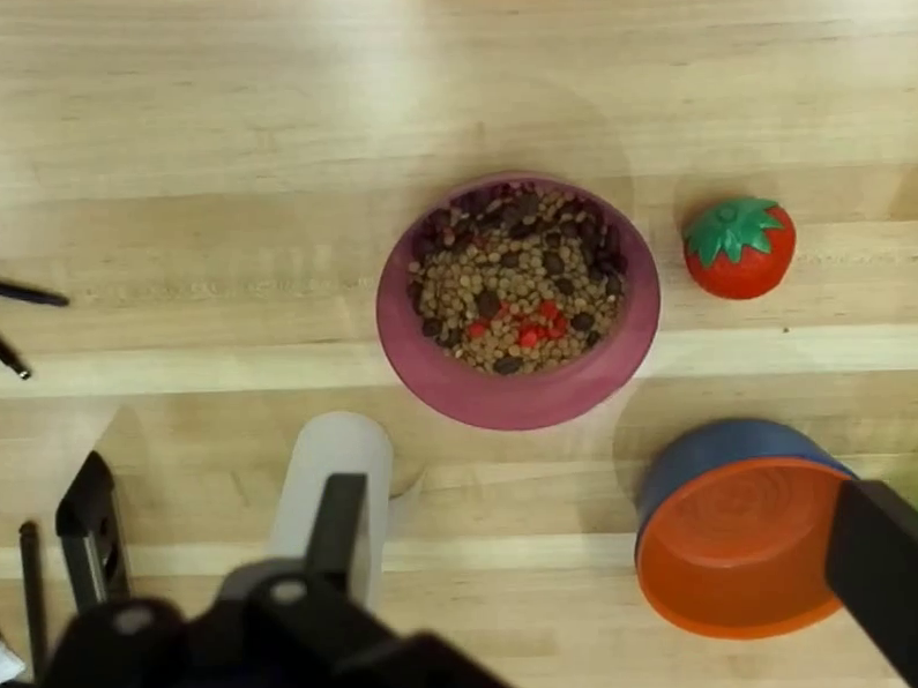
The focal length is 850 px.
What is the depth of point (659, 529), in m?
0.461
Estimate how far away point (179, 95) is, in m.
0.354
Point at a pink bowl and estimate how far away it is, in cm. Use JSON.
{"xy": [522, 398], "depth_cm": 39.9}
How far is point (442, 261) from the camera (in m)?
0.378
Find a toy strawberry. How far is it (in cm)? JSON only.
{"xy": [751, 260], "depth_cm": 34.6}
